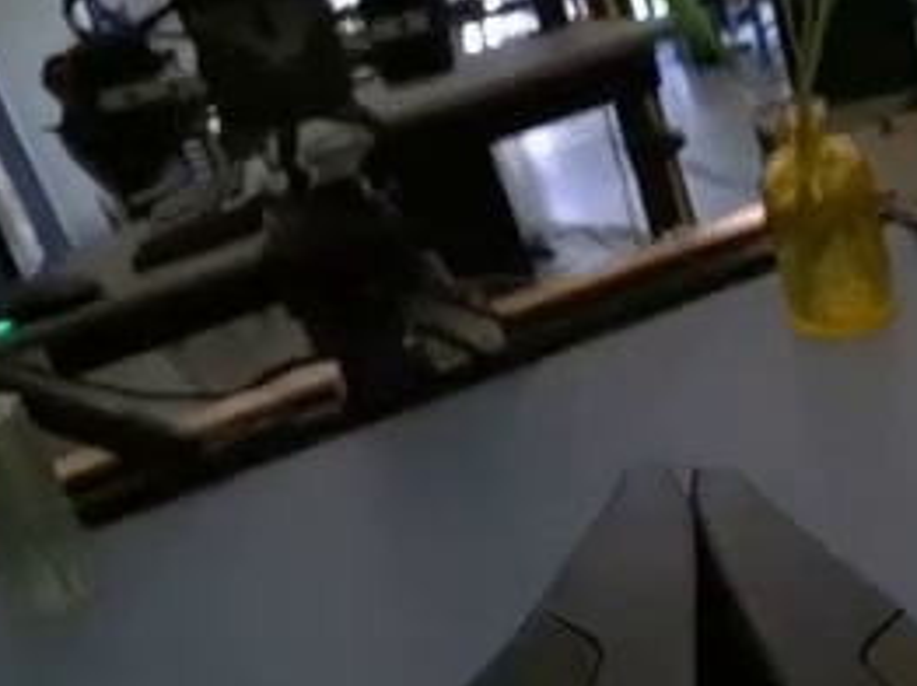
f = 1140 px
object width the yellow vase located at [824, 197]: 0.063m
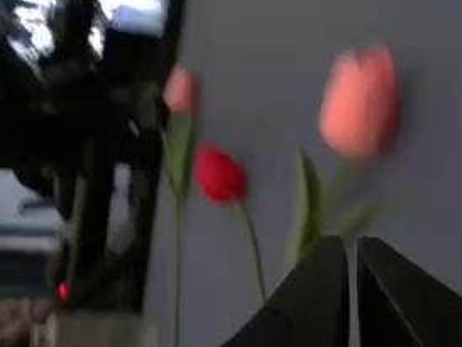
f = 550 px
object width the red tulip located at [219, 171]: 0.038m
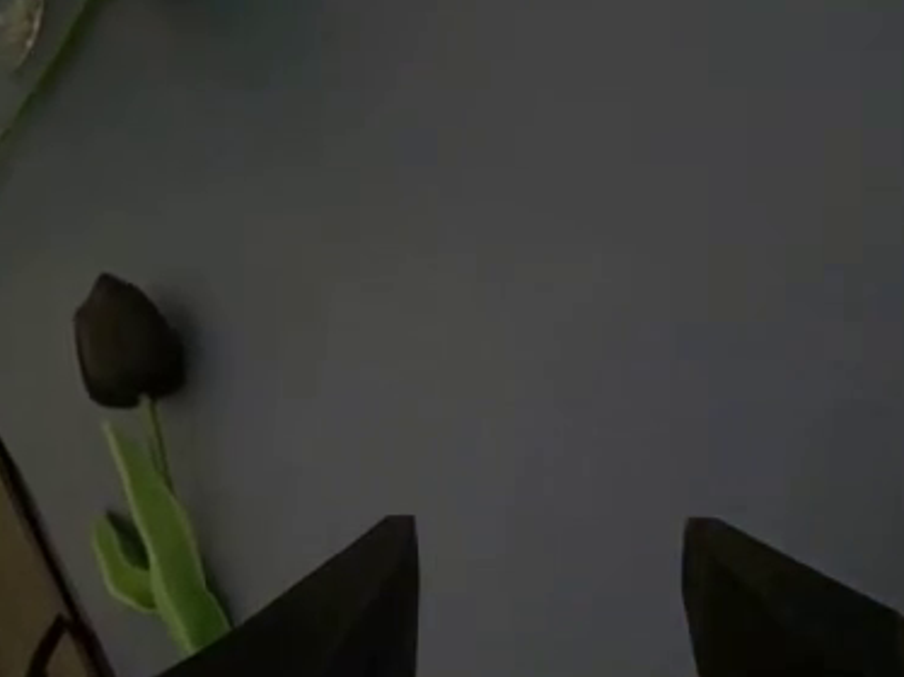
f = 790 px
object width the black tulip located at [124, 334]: 0.032m
